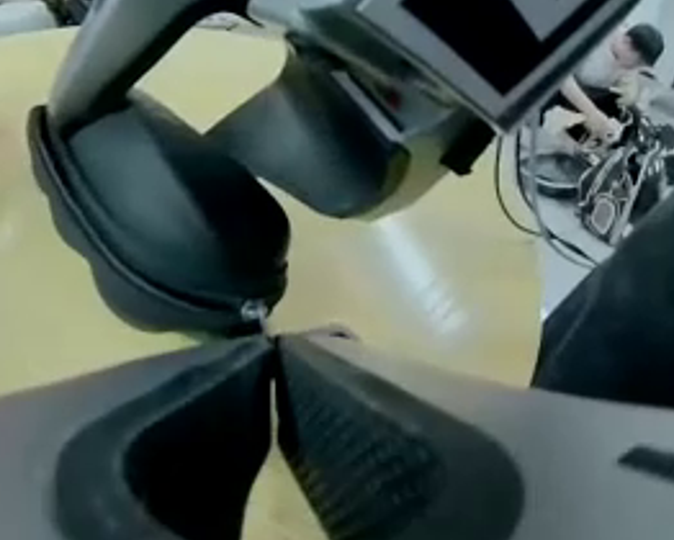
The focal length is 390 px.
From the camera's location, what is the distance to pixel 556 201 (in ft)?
5.719

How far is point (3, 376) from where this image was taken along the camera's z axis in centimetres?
10.7

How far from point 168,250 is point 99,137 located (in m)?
0.048

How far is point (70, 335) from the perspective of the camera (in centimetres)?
12.7

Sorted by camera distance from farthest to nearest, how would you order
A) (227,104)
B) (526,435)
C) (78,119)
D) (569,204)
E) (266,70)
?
(569,204)
(266,70)
(227,104)
(78,119)
(526,435)

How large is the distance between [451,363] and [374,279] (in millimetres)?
50

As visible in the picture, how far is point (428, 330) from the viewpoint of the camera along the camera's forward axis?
0.171 m

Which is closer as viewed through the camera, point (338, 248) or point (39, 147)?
point (39, 147)

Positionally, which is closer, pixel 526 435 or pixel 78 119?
pixel 526 435

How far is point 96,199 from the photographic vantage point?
0.115 m

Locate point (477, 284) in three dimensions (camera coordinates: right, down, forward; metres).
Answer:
(0.069, 0.009, 0.197)

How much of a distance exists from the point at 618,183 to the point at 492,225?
5.762 feet

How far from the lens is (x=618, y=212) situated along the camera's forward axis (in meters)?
1.526

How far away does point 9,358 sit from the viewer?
0.367 feet

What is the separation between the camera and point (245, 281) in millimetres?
125

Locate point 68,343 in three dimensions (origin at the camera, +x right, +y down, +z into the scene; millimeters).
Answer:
(-94, 32, 124)

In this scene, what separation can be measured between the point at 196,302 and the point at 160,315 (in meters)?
0.012

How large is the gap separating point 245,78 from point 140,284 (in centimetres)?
29.8

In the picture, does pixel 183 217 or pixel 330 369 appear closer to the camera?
pixel 330 369

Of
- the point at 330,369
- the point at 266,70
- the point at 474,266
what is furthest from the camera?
the point at 266,70

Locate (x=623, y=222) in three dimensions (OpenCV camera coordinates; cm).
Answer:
(121.9, -12.9, 151.7)

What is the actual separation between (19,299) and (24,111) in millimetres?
185

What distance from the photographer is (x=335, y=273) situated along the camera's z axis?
18.3cm
